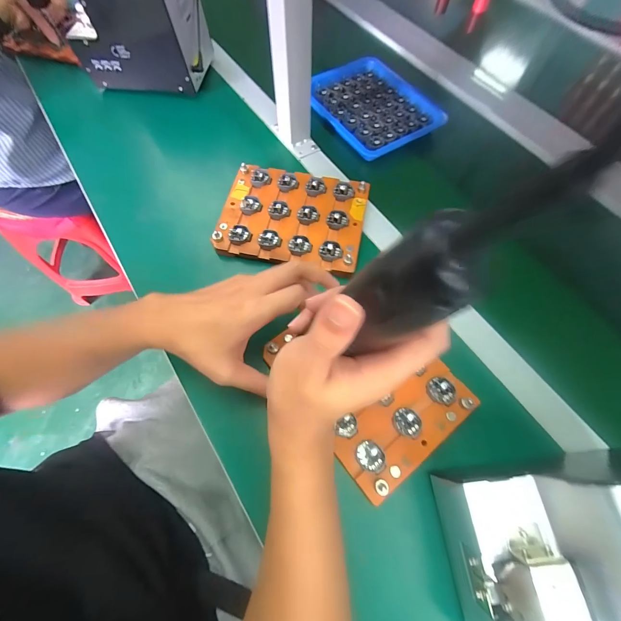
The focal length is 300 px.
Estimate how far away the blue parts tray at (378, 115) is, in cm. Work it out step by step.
Opposite edges: (311, 78), (446, 120)
Physical size ≈ 23.9 cm
Apparent size = √((446 − 311)² + (120 − 78)²) = 141 px
Distance from the camera = focal length × physical size / apparent size = 300 × 23.9 / 141 = 50.9 cm
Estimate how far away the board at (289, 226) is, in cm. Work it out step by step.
Opposite edges: (221, 210), (362, 236)
Physical size ≈ 19.1 cm
Apparent size = √((362 − 221)² + (236 − 210)²) = 143 px
Distance from the camera = focal length × physical size / apparent size = 300 × 19.1 / 143 = 40.1 cm
